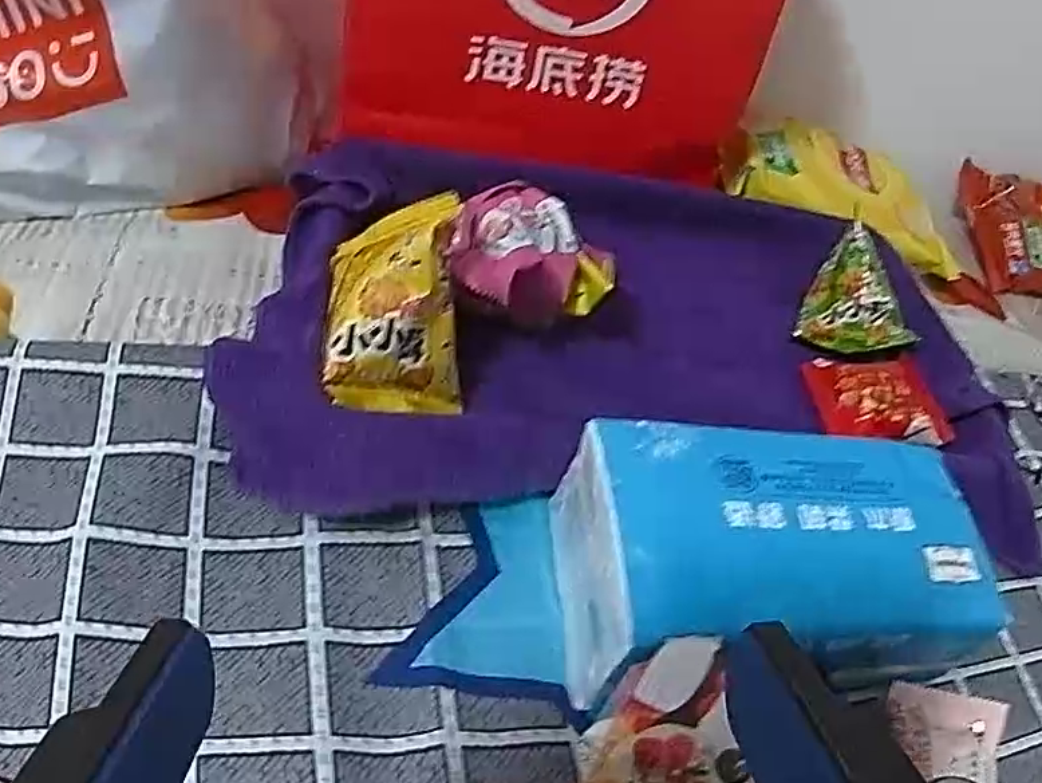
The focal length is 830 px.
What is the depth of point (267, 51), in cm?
39.4
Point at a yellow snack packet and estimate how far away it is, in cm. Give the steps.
Position in the image: (390, 305)
Edges: (328, 303), (452, 303)
Span in the image = 452 - 328 = 124 px
Real span: about 4.7 cm
Depth = focal length * real span / span in the image = 830 * 4.7 / 124 = 31.5 cm
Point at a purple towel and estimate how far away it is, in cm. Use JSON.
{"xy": [687, 341], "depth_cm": 40.4}
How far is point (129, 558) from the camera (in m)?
0.27
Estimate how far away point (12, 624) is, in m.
0.24
